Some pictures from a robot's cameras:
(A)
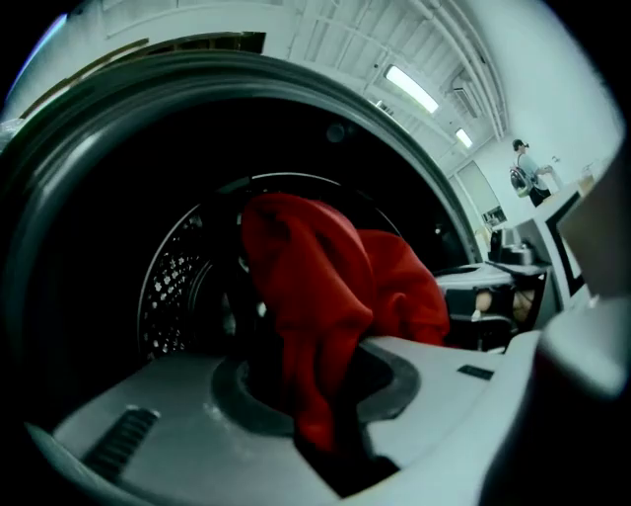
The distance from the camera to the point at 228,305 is 37 centimeters.
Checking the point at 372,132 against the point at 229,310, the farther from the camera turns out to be the point at 229,310.
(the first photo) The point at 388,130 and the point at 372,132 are 6 centimeters apart.
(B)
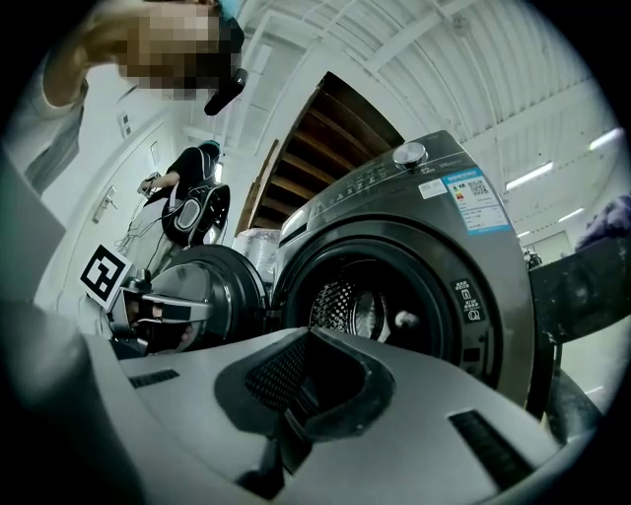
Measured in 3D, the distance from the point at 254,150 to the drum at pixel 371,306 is 222 centimeters.
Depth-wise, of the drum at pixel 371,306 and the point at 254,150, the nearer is the drum at pixel 371,306.
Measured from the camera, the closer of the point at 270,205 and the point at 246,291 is the point at 246,291.
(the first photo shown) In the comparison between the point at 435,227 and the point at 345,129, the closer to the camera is the point at 345,129.
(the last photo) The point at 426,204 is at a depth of 18 centimeters.
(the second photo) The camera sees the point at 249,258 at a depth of 97 centimeters.
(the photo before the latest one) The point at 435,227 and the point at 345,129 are 17 centimeters apart.
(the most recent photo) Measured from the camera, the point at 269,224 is 187 centimeters away.
